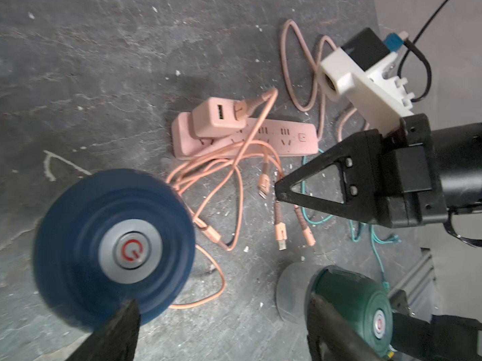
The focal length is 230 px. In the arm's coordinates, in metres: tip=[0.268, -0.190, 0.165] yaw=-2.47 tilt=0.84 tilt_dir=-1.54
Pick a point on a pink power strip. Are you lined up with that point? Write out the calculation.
Pink power strip: at (292, 137)
Going straight down, the gripper lands at: (184, 290)
Error right in the image ≈ 0.194 m
Error up in the image ≈ 0.150 m
Image right, in the arm's axes = (cos(yaw), sin(yaw)) = (cos(-2.47), sin(-2.47)) = (-0.783, -0.622)
Image up, in the arm's axes = (-sin(yaw), cos(yaw)) = (0.622, -0.783)
Move = error right × image right + error up × image up = 0.194 × (-0.783, -0.622) + 0.150 × (0.622, -0.783) = (-0.059, -0.238) m
New position = tip + move = (0.268, -0.190) + (-0.059, -0.238) = (0.209, -0.428) m
Distance to move = √((-0.059)² + (-0.238)²) = 0.245 m
Lined up (within 0.02 m)? 0.245 ≥ 0.02, so no
